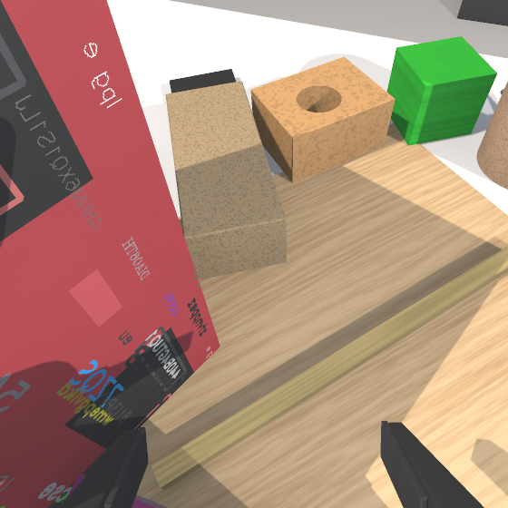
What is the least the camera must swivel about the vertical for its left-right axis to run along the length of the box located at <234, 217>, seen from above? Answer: 79°
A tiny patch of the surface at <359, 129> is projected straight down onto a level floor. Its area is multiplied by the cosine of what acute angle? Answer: 90°
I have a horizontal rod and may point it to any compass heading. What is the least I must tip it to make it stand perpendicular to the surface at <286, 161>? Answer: 0°
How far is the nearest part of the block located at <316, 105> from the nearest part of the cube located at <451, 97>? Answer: 16 mm
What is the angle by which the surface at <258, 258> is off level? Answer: 90°
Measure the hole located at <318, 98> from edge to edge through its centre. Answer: 30 mm
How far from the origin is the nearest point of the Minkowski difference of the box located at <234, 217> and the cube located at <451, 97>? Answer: 109 mm
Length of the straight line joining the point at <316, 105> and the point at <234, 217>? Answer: 129 mm
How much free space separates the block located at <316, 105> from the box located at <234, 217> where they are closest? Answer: 4 mm
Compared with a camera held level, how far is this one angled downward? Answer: 54°
